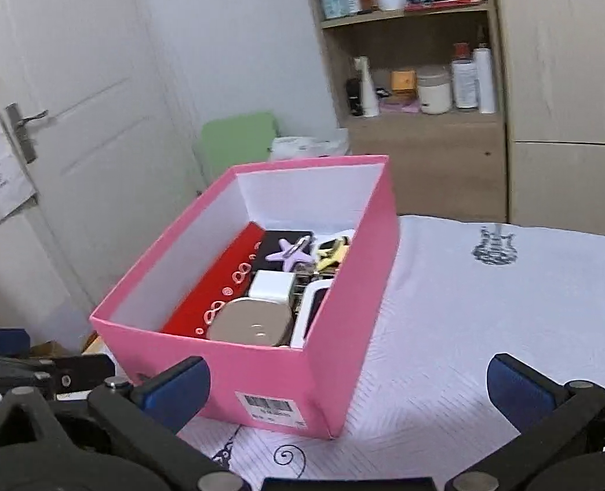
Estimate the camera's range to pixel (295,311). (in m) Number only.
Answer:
0.414
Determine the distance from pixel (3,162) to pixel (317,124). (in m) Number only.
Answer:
1.147
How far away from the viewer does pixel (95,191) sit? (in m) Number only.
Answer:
1.441
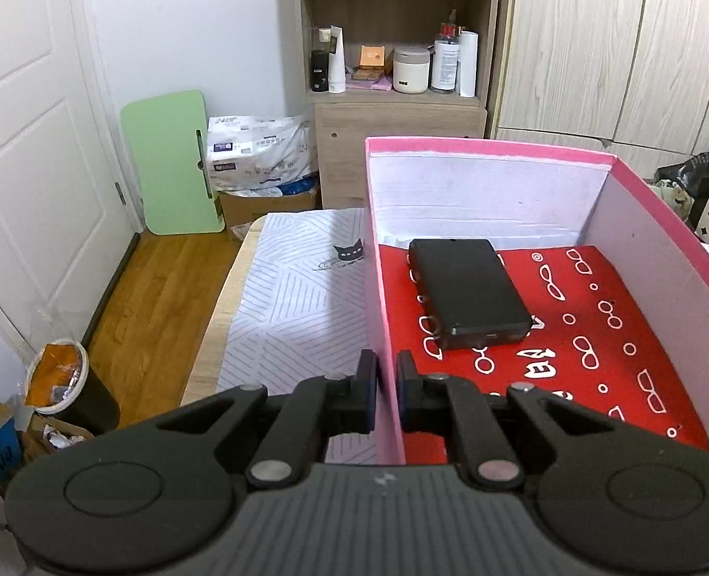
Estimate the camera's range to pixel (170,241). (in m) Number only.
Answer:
1.483
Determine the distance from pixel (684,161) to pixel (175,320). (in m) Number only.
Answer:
1.789
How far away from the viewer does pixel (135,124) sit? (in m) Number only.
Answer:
1.208
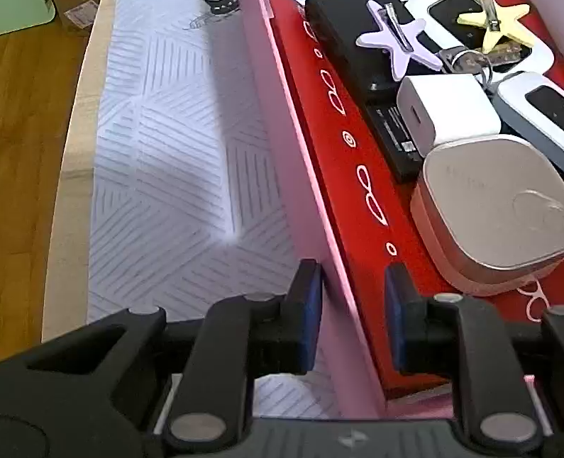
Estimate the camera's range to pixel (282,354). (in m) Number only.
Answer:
0.099
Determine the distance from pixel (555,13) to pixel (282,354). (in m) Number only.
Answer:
0.313
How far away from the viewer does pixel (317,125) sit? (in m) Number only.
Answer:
0.260
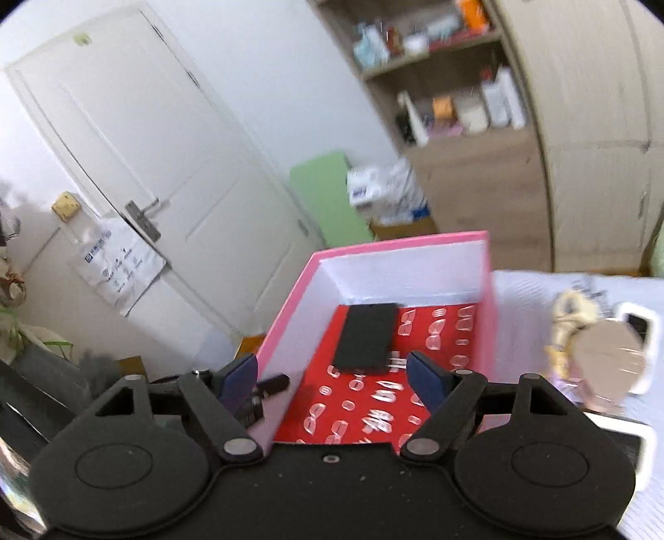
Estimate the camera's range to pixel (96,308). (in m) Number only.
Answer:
0.928
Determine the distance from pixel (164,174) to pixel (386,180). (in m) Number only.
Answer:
0.953
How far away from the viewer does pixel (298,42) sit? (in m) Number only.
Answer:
1.011
